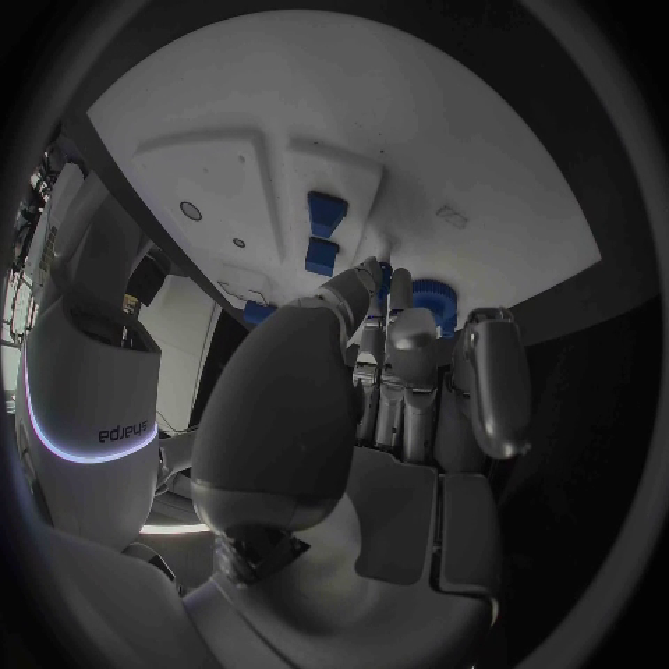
the spot at [378, 229] vs the spot at [200, 357] closest: The spot at [378, 229]
the spot at [298, 254] depth from viewpoint: 149mm
nearest pick (the spot at [169, 406], the spot at [257, 131]): The spot at [257, 131]
the spot at [252, 283] depth from viewpoint: 214mm
the spot at [257, 131] / the spot at [200, 357] distance: 1672mm
depth of the spot at [449, 200]: 79mm
the spot at [378, 229] / the spot at [298, 254] distance: 68mm
